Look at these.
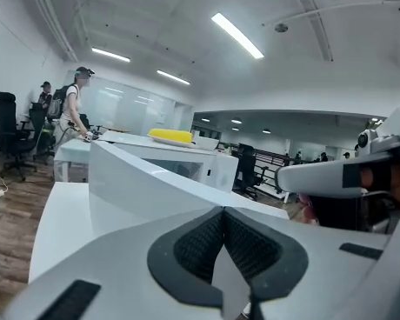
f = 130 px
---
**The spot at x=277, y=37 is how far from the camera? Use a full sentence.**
From where the picture was taken, the spot at x=277, y=37 is about 6 ft away.

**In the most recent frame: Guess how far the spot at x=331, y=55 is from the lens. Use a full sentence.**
The distance from the camera to the spot at x=331, y=55 is 4 ft.

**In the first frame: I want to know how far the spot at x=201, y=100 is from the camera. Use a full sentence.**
The spot at x=201, y=100 sits 17 ft from the camera.

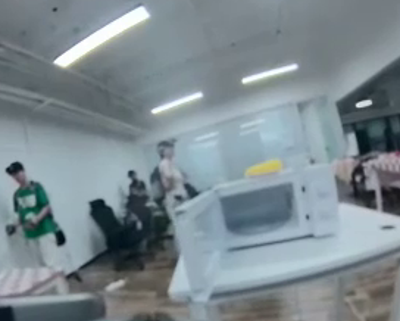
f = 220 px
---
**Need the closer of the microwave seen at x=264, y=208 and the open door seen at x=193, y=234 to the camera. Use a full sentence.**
Between the microwave seen at x=264, y=208 and the open door seen at x=193, y=234, the one closer to the camera is the open door.

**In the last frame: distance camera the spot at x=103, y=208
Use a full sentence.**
Along the camera's viewing axis, the spot at x=103, y=208 is 11 ft out.

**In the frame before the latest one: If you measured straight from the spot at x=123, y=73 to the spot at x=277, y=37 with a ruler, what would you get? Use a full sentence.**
The estimated distance from the spot at x=277, y=37 to the spot at x=123, y=73 is 17 ft.

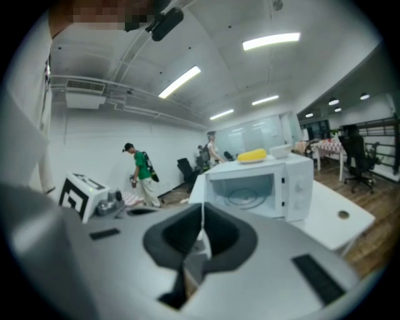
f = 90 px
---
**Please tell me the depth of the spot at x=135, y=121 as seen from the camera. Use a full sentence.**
The scene depth at the spot at x=135, y=121 is 9 ft.

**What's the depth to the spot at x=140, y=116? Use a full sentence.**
In camera coordinates, the spot at x=140, y=116 has a depth of 9 ft.

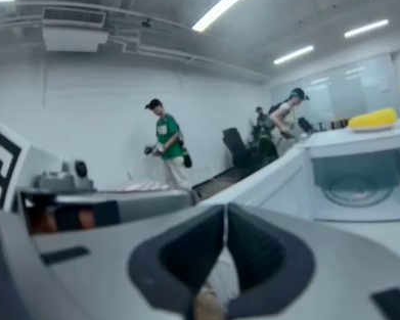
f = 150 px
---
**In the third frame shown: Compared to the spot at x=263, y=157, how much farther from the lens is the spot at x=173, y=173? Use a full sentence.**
The spot at x=173, y=173 sits deeper in the scene than the spot at x=263, y=157, by 11 ft.

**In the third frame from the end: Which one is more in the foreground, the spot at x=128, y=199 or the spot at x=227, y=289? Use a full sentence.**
Depth-wise, of the spot at x=128, y=199 and the spot at x=227, y=289, the nearer is the spot at x=227, y=289.

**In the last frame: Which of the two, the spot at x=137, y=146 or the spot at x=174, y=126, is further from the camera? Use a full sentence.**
Of the spot at x=137, y=146 and the spot at x=174, y=126, the more remote from the camera is the spot at x=137, y=146.

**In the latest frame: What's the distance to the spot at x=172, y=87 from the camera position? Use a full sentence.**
The spot at x=172, y=87 has a depth from the camera of 10 ft.

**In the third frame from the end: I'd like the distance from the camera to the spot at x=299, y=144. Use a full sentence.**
Measured from the camera, the spot at x=299, y=144 is 19 ft away.

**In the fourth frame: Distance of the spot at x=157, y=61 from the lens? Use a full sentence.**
Seen from the camera, the spot at x=157, y=61 lies at a depth of 10 ft.

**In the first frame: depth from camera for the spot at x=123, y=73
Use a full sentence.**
The photo places the spot at x=123, y=73 at a depth of 13 ft.

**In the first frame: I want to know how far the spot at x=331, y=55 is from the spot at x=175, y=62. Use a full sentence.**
A string stretched from the spot at x=331, y=55 to the spot at x=175, y=62 would measure 16 ft.

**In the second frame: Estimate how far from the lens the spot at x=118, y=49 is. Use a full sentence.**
The spot at x=118, y=49 has a depth from the camera of 13 ft.

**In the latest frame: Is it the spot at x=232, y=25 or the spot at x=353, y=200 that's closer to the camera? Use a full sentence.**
For the spot at x=232, y=25 versus the spot at x=353, y=200, closer to the camera is the spot at x=353, y=200.

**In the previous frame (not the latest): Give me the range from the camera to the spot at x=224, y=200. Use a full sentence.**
The distance from the camera to the spot at x=224, y=200 is 2 ft.

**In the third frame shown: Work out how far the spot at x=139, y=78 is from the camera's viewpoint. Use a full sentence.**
The spot at x=139, y=78 sits 6 ft from the camera.

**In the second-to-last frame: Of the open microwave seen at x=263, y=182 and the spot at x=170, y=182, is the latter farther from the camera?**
Yes

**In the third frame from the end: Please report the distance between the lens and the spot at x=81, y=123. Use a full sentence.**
The photo places the spot at x=81, y=123 at a depth of 14 ft.

